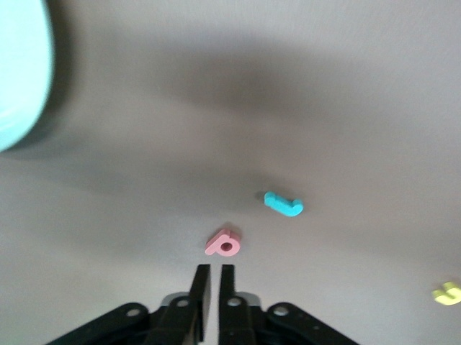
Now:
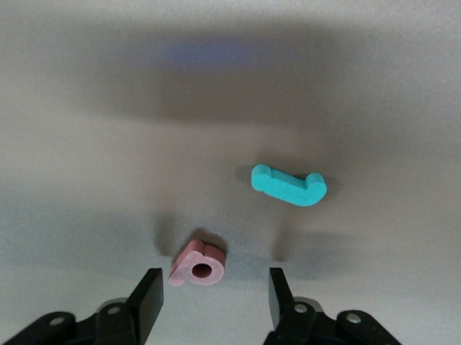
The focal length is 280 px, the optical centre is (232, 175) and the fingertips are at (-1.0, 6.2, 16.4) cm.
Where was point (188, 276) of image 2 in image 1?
[217, 249]
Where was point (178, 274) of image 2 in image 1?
[211, 247]
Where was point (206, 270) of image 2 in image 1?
[229, 246]
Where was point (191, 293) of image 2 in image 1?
[218, 260]
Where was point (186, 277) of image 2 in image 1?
[216, 250]
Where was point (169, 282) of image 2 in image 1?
[205, 252]
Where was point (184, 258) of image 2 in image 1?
[217, 238]
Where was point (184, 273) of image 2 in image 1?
[215, 247]
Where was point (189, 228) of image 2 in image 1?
[222, 221]
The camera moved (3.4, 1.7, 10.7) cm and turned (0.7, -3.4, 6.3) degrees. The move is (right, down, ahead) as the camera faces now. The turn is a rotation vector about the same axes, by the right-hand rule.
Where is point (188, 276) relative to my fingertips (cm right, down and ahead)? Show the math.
In image 1: (217, 249)
Lens distortion: small
Without the rotation = (217, 249) rotated by (-0.7, 3.4, -6.3) degrees = (242, 253)
Disparity in x = 242 - 188 = 54 px
Pixels from centre = 242 - 232 = 10 px
Depth = (focal length * move right - pixels from centre * move ahead) / disparity = (280 * 3.4 - 10 * 10.7) / 54 = (952 - 107) / 54 = 845 / 54 = 15.6 cm
Right of the camera = (x - centre x) * depth / focal length = (188 - 232) * 15.6 / 280 = -2.5 cm
Down from the camera = (y - centre y) * depth / focal length = (276 - 175) * 15.6 / 280 = 5.6 cm
Offset = (right, down, depth) - fingertips = (-2.5, 5.6, 15.6) - (-1.0, 6.2, 16.4) = (-1.5, -0.6, -0.8) cm
Is that point where the fingertips would close? yes
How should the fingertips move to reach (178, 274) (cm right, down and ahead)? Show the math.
In image 1: (211, 247)
Lens distortion: small
Without the rotation = (211, 247) rotated by (-0.7, 3.4, -6.3) degrees = (236, 251)
Disparity in x = 236 - 178 = 58 px
Pixels from centre = 236 - 232 = 4 px
Depth = (focal length * move right - pixels from centre * move ahead) / disparity = (280 * 3.4 - 4 * 10.7) / 58 = (952 - 42.8) / 58 = 909.2 / 58 = 15.7 cm
Right of the camera = (x - centre x) * depth / focal length = (178 - 232) * 15.7 / 280 = -3.0 cm
Down from the camera = (y - centre y) * depth / focal length = (274 - 175) * 15.7 / 280 = 5.6 cm
Offset = (right, down, depth) - fingertips = (-3.0, 5.6, 15.7) - (-1.0, 6.2, 16.4) = (-2.0, -0.6, -0.7) cm
Is that point where the fingertips would close? maybe
